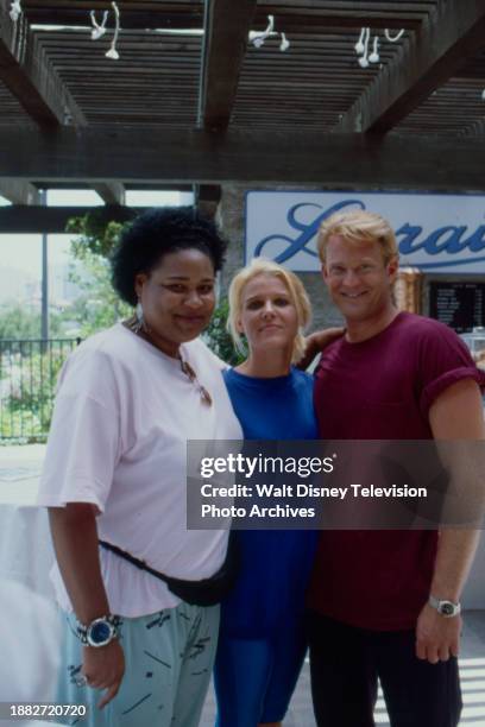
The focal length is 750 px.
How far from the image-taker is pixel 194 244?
1.56 meters

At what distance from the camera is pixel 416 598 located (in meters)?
1.58

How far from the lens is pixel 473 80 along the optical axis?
156 inches

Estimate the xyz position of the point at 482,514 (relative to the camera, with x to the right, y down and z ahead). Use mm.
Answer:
(490, 310, 1544)

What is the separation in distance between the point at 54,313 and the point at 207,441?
84.3ft

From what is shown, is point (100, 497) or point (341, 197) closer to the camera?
point (100, 497)

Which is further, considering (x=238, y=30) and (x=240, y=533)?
(x=238, y=30)

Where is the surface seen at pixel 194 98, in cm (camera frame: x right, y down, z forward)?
(-27, -146, 416)

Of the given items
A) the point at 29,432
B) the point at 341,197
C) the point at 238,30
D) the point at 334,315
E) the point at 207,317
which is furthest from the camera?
the point at 29,432

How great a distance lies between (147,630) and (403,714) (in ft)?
1.96

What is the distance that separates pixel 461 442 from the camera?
150 centimetres

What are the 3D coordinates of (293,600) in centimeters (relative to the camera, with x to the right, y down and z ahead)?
(12, 55, 174)

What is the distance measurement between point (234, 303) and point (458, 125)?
3438mm

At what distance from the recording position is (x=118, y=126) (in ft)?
13.4

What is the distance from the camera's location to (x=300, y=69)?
3.73m

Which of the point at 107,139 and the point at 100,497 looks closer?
the point at 100,497

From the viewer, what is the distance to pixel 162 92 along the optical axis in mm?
4059

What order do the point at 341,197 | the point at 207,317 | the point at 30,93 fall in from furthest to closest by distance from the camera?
the point at 341,197 > the point at 30,93 > the point at 207,317

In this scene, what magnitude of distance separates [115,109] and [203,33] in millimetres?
1580

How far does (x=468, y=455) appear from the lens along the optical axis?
1.52 metres

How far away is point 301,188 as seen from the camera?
210 inches

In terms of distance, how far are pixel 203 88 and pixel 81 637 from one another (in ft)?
8.73

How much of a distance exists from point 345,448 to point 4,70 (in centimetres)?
244
